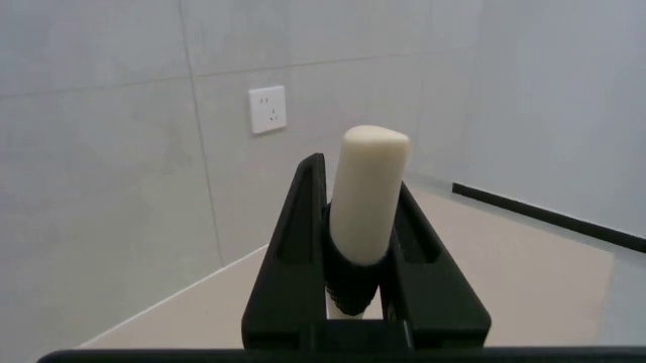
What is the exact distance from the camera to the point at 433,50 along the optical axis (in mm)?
1072

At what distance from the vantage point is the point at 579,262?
0.737 m

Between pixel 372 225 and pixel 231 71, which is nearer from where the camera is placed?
pixel 372 225

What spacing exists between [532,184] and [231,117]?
143.2 cm

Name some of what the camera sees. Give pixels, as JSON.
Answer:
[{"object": "white knife handle", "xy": [365, 197]}]

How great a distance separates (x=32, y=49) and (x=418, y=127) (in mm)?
1040

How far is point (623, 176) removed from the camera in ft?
4.249

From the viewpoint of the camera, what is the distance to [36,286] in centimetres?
44.7

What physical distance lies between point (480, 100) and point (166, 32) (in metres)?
1.329

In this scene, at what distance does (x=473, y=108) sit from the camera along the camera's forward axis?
1.432 metres

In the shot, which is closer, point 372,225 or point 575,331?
point 372,225

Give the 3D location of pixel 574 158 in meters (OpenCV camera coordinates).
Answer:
(1.071, -0.122, 1.338)

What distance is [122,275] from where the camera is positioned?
1.736ft

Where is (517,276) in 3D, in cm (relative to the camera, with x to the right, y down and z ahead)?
(42.0, 18.8, 68.1)

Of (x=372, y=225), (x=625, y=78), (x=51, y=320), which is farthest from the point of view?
(x=625, y=78)

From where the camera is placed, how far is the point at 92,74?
0.423m

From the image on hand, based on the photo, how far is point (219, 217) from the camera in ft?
2.085

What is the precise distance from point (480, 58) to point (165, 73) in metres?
1.308
